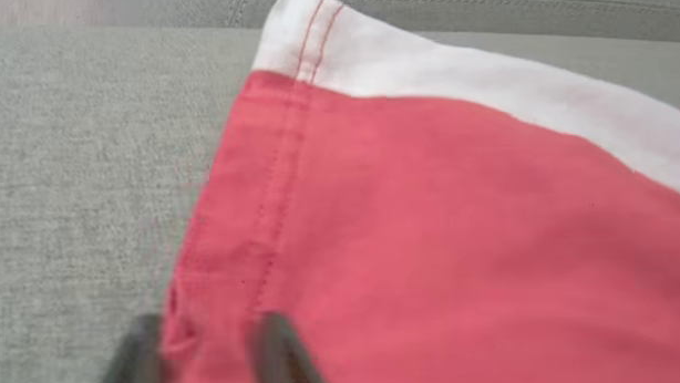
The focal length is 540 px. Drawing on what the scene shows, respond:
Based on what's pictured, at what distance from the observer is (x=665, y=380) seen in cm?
11.2

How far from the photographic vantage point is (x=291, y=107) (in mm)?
149

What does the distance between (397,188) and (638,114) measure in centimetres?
8.0

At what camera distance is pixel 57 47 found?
0.552ft

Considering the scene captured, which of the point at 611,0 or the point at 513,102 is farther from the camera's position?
the point at 611,0

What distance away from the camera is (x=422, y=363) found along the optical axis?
0.336 ft

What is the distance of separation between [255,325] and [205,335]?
1.0 cm

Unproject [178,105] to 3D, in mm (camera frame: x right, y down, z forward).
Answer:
(-45, -25, 153)

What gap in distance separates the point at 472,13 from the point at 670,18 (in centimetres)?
17.7

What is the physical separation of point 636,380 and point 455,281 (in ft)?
0.120

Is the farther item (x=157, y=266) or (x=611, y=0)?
(x=611, y=0)

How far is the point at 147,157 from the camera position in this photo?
131 mm

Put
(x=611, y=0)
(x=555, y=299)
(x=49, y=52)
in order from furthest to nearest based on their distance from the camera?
(x=611, y=0) → (x=49, y=52) → (x=555, y=299)

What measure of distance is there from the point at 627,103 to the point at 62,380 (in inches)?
6.54

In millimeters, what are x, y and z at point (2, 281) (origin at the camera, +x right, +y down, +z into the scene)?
(-64, 16, 92)

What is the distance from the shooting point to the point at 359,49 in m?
0.171

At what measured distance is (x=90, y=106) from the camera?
0.472ft

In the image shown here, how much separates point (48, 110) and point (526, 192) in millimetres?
123

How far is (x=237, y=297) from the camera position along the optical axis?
105mm

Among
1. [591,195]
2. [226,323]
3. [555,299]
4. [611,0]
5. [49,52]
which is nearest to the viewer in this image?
[226,323]

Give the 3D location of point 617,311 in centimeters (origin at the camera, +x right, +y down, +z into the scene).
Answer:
(5.6, 2.5, 12.3)

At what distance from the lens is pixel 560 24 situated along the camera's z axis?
45.7 centimetres

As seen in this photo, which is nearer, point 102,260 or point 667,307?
point 102,260
